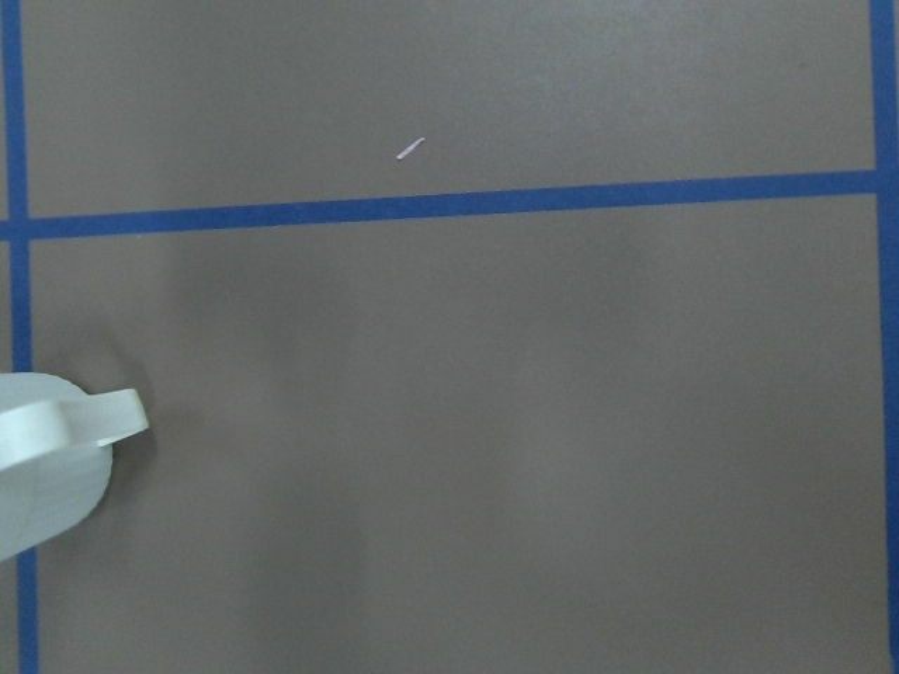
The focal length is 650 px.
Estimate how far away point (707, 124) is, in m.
0.279
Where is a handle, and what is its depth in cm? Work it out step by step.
Pixel: (38, 428)
Opposite edges: (63, 400), (73, 445)
Size in the image = sqrt((73 - 63)**2 + (445 - 400)**2) = 46 px
Real size ~ 1.7 cm
Depth = focal length * real size / size in the image = 650 * 1.7 / 46 = 24.0 cm
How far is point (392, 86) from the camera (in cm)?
29.1
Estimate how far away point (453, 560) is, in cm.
28.9
